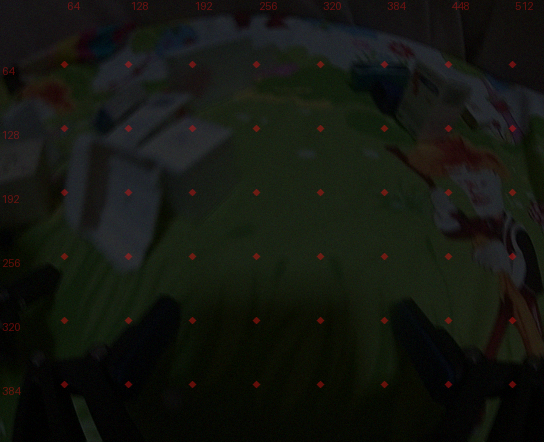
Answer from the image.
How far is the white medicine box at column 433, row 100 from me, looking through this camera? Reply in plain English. The depth at the white medicine box at column 433, row 100 is 0.157 metres.
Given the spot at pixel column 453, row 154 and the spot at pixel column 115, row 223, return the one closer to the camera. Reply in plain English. Of the spot at pixel column 453, row 154 and the spot at pixel column 115, row 223, nearest the camera position is the spot at pixel column 115, row 223.
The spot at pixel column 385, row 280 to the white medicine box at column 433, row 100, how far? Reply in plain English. Straight-line distance, the spot at pixel column 385, row 280 to the white medicine box at column 433, row 100: 0.150 metres.
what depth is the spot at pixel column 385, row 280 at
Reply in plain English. The distance from the camera to the spot at pixel column 385, row 280 is 0.118 metres.
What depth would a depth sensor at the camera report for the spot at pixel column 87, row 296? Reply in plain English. The distance from the camera to the spot at pixel column 87, row 296 comes out to 0.116 metres.
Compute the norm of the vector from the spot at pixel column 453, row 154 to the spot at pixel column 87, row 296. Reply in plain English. The Euclidean distance from the spot at pixel column 453, row 154 to the spot at pixel column 87, row 296 measures 0.301 metres.
